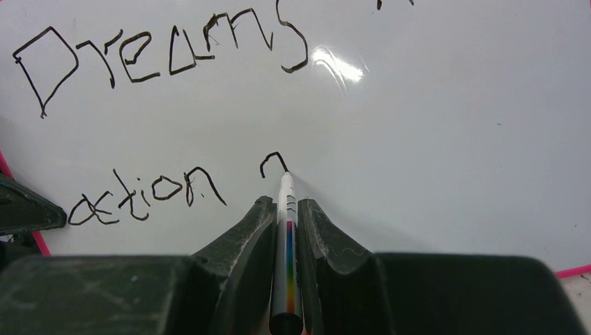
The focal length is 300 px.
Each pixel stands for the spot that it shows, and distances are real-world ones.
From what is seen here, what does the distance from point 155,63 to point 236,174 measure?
0.09 m

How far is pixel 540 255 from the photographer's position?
214mm

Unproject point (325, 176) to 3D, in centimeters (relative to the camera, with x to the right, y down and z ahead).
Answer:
(2.2, 0.7, 21.1)

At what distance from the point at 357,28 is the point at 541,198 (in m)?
0.17

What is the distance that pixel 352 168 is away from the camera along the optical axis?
0.685 feet

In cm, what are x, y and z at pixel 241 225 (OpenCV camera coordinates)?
(-1.7, 2.0, 10.2)

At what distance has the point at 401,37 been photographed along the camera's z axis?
19.1cm

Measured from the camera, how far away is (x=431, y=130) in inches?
7.90

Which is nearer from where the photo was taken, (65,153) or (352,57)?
(352,57)

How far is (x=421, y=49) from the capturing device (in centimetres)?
19.1

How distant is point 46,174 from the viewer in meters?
0.22

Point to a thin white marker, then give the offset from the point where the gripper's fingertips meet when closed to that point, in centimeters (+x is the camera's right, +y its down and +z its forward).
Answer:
(288, 237), offset (0.1, 0.9, -3.1)

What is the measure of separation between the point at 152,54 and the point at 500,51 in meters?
0.23

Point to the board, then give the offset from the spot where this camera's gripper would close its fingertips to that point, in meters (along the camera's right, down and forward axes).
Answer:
[433,139], offset (0.097, -0.037, 0.052)

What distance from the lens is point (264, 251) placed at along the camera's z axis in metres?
0.09

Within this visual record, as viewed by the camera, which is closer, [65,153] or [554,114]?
[554,114]

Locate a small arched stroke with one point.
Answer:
(277, 153)

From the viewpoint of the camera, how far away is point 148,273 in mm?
31

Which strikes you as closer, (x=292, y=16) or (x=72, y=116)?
(x=292, y=16)

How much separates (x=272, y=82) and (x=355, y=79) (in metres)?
0.06
